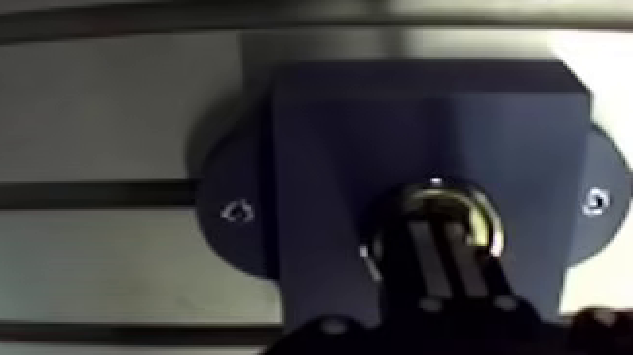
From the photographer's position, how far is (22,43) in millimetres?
184

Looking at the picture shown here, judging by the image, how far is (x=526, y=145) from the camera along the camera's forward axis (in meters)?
0.170

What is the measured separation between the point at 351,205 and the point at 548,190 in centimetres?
4.8

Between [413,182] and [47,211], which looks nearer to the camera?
[413,182]

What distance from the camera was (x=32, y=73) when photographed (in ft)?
0.614

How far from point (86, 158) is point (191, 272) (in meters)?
0.046

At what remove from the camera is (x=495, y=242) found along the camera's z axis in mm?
177

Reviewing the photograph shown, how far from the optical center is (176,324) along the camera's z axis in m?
0.232

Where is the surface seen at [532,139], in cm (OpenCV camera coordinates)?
(5.0, -0.9, 17.0)

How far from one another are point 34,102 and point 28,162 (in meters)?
0.019

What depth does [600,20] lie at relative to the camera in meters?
0.188

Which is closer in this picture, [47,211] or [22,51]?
[22,51]

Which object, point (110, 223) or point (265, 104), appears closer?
point (265, 104)

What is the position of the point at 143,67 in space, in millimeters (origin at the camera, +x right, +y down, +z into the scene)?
(-44, -28, 187)

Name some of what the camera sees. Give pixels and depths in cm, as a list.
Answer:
- dark blue-grey housing (337, 151): 17.0 cm
- metal bearing (472, 215): 17.3 cm

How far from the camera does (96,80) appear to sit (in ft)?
0.618

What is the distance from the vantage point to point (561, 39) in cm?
18.5
